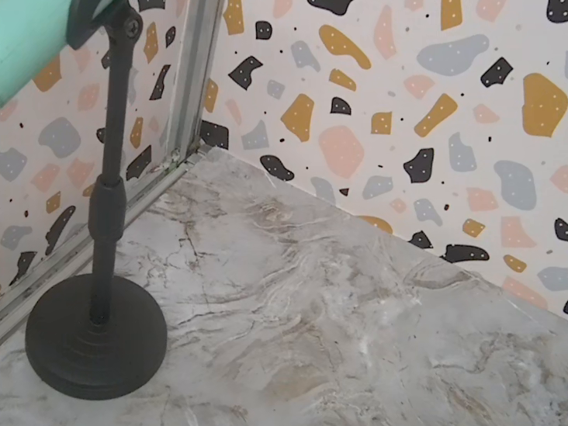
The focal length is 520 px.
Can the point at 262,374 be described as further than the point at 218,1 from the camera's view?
No

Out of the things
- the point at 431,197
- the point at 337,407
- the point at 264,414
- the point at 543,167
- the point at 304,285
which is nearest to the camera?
the point at 264,414

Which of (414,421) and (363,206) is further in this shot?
(363,206)

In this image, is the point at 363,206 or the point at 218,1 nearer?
the point at 218,1

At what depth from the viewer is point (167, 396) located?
0.394 meters

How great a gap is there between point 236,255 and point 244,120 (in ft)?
0.693

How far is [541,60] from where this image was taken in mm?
545

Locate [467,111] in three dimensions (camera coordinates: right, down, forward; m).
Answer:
(0.188, -0.098, 0.588)

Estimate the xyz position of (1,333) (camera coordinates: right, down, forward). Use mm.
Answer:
(-230, 92, 391)

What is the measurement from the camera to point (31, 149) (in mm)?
440

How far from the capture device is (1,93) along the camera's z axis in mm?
206

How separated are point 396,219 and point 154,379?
1.250ft

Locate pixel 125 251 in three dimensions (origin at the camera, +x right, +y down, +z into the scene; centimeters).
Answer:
(-15.9, 3.7, 49.5)

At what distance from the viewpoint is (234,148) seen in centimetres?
70.9

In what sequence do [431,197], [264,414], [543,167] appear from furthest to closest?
[431,197] > [543,167] > [264,414]

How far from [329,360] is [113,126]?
28.2 centimetres

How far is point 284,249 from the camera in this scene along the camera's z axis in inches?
22.42

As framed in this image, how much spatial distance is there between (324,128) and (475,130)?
165 mm

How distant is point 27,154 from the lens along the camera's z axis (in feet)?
1.440

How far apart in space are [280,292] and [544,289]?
330 mm

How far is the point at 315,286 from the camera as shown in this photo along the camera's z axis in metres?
0.539

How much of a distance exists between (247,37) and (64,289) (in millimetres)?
359

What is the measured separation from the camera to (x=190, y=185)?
0.605m
